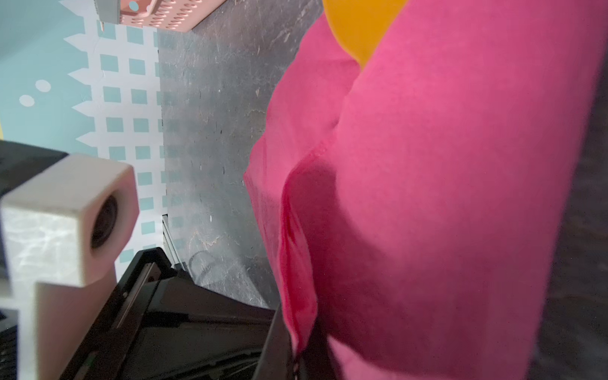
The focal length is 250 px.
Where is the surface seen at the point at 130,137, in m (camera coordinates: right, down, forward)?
(-0.401, -0.115, 0.563)

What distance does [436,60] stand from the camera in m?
0.05

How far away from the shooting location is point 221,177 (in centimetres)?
23.9

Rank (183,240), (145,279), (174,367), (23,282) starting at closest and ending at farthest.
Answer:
1. (23,282)
2. (174,367)
3. (145,279)
4. (183,240)

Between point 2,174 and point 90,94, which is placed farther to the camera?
point 90,94

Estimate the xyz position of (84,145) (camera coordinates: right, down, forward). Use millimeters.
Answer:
(-470, -89, 519)

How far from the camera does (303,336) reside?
0.08 metres

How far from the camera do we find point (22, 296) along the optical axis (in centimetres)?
7.4

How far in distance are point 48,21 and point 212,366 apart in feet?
2.17

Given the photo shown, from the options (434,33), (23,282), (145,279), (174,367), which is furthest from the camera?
(145,279)

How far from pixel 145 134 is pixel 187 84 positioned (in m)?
0.35

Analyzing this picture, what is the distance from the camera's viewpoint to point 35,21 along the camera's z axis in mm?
430

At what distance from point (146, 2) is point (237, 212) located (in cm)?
16.6

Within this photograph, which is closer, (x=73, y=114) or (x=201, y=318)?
(x=201, y=318)

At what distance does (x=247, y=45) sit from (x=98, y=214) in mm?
136

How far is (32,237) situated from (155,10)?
20.5 cm

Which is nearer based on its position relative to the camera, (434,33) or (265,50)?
(434,33)

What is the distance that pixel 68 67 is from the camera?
0.47m

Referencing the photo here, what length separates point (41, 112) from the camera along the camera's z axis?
46.7 cm

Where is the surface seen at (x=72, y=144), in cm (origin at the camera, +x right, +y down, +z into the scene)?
(-48.6, -9.0, 50.6)

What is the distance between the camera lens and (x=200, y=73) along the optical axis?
260 millimetres

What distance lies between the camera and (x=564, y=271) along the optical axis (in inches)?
2.29
